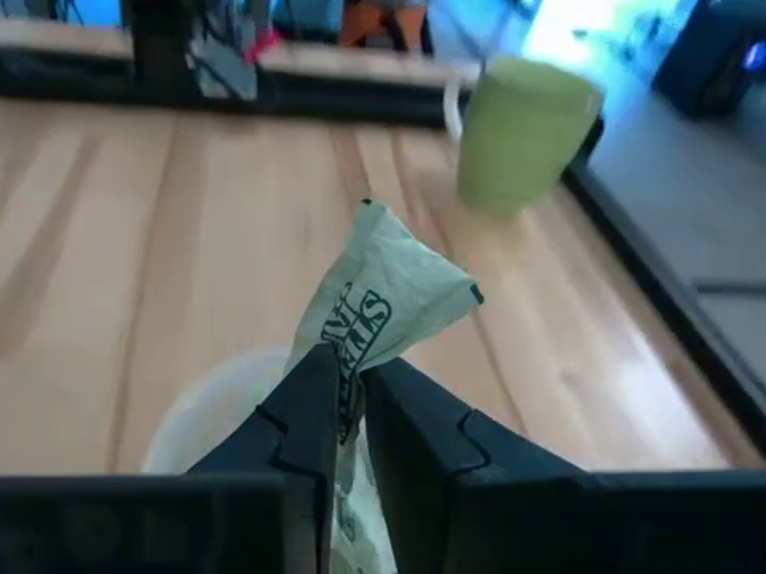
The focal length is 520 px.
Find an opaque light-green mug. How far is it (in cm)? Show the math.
Pixel: (522, 128)
Edge pixels: (478, 205), (537, 63)
Span in pixels = sqrt((537 - 478)^2 + (205 - 63)^2) = 154 px
Real span ≈ 11.1 cm
Depth = focal length * real span / span in pixels = 520 * 11.1 / 154 = 37.5 cm
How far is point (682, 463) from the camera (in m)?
0.28
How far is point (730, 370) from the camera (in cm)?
30.7
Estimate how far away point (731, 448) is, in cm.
28.6
